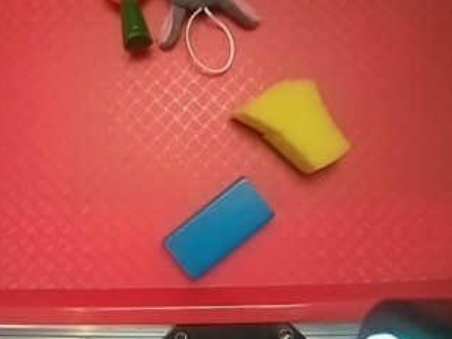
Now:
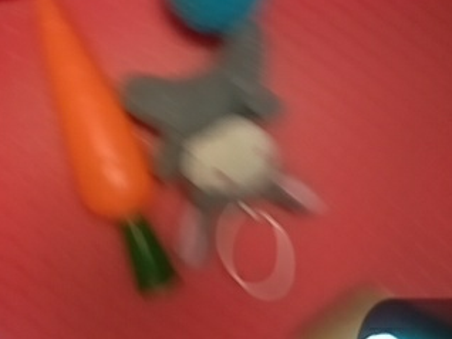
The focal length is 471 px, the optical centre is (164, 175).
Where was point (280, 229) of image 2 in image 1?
[230, 33]
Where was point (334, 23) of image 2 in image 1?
out of view
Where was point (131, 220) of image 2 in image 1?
[129, 1]
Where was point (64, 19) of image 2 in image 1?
out of view
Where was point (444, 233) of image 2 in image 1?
[360, 61]
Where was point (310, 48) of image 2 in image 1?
out of view
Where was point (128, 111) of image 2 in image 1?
out of view
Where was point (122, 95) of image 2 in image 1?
out of view
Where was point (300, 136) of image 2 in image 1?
out of view
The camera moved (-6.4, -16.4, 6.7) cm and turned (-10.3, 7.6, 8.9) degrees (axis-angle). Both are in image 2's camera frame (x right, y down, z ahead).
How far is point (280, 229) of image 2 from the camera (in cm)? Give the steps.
Match in image 1: (230, 33)
Lens distortion: small
Without the rotation = (230, 33) rotated by (10.3, -7.6, -8.9) degrees = (139, -69)
Shift in y = -69 - 229 = -298 px
Pixels from centre = -69 - 175 = -244 px
Depth = (focal length * move down - pixels from centre * move ahead) / shift = (471 * (-16.4) - (-244) * 6.7) / (-298) = (-7724.4 - (-1634.8)) / (-298) = -6089.6 / (-298) = 20.4 cm
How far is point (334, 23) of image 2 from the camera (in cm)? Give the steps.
Match in image 1: out of view, so can't triangulate
Depth ~ 20.3 cm
